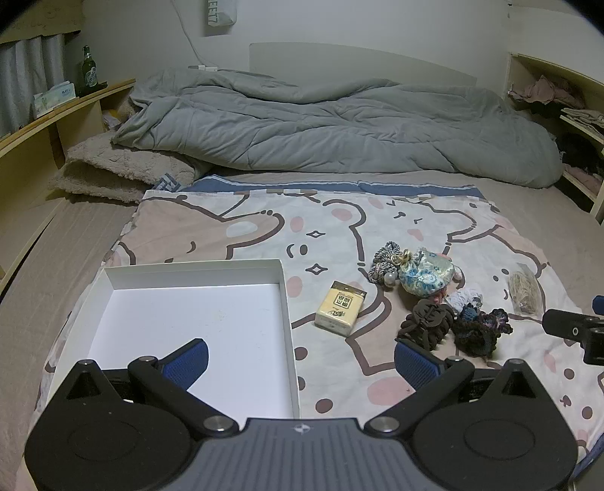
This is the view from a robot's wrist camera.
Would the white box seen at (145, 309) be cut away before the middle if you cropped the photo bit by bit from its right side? no
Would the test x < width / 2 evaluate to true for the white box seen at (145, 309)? yes
